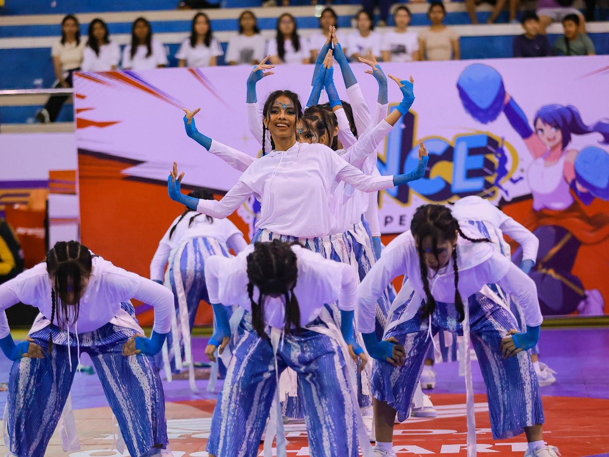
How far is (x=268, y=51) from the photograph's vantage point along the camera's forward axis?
16157 millimetres

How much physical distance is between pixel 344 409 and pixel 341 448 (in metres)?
0.15

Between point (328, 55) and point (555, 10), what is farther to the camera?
point (555, 10)

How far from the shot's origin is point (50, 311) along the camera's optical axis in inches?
260

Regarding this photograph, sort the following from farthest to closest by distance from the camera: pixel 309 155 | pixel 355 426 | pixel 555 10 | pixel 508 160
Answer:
1. pixel 555 10
2. pixel 508 160
3. pixel 309 155
4. pixel 355 426

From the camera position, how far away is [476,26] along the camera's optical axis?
53.7 feet

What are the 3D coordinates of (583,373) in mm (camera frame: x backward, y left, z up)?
(-10694, -1940, -1004)

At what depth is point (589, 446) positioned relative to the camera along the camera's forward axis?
23.8 feet

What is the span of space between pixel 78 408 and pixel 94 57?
7.15 metres

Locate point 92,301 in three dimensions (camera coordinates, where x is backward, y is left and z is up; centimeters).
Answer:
(-643, 88, -30)

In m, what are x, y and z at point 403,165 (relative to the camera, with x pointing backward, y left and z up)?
(-14.18, -0.91, 0.58)

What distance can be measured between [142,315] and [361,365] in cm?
887

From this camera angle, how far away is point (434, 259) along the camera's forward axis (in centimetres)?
612

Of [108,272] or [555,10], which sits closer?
[108,272]

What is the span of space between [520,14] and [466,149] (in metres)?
4.10

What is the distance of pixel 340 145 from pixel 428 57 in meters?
7.13

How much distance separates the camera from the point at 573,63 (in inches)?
547

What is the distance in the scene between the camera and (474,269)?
6250 mm

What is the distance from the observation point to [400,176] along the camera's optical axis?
7.01m

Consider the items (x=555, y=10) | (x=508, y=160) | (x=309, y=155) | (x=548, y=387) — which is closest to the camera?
(x=309, y=155)

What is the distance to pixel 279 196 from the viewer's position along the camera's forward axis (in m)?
6.93

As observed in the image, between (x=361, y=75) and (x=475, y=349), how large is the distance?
24.4 ft

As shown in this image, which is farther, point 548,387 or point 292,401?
point 548,387
